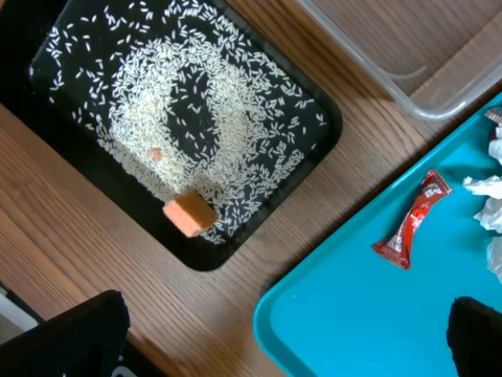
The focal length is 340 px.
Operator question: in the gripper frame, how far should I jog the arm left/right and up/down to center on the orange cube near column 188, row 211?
8.5cm to the left and 7.2cm down

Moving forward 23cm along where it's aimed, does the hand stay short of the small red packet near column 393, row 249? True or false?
false

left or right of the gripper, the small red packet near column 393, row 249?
right

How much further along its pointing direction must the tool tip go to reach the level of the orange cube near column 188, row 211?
18.1cm

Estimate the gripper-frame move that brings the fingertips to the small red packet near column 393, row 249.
9.1cm to the right, 10.2cm down and 16.8cm forward

